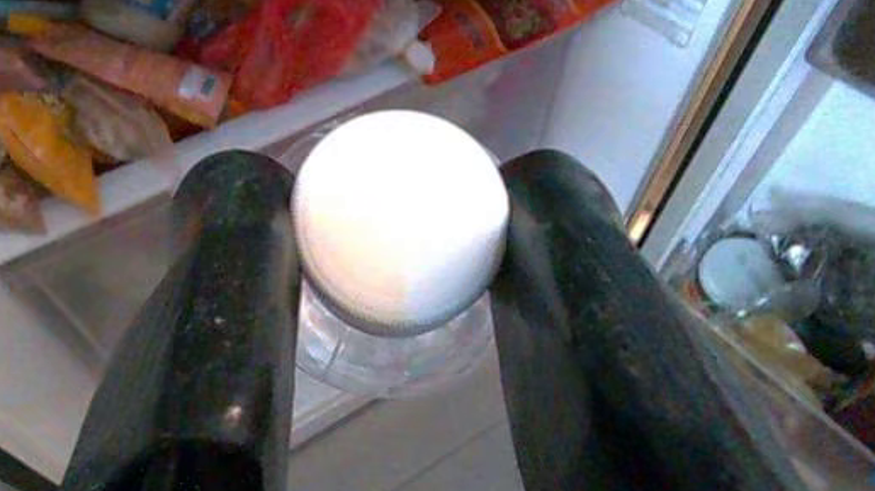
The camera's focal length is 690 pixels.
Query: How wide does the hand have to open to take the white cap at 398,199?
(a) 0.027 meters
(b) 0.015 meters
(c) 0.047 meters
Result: (a) 0.027 meters
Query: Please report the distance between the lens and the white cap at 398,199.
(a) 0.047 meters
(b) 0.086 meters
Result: (b) 0.086 meters
